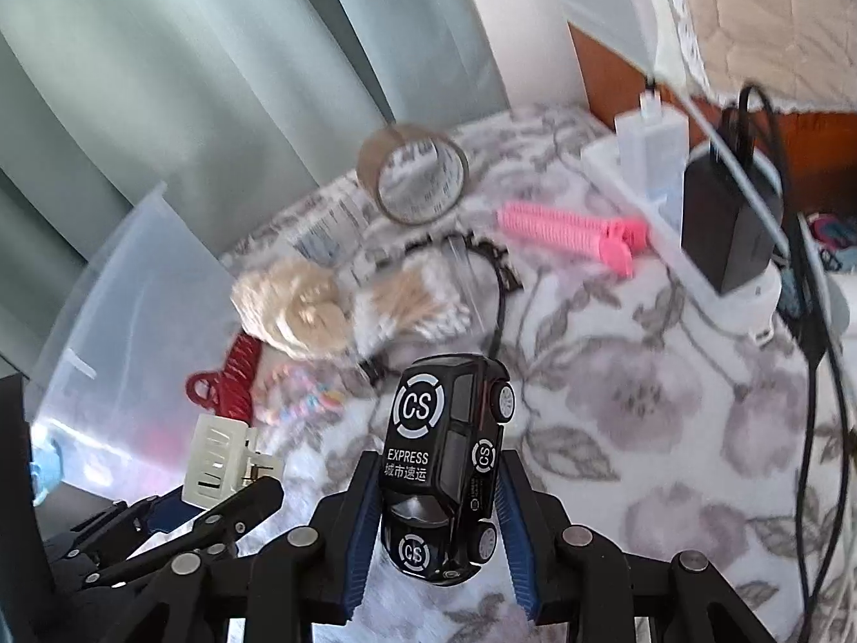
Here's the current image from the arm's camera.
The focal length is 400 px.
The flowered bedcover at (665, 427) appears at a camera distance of 0.174 m.
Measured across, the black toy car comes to 0.032 m.
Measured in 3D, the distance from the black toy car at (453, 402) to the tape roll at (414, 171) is 0.366 m.
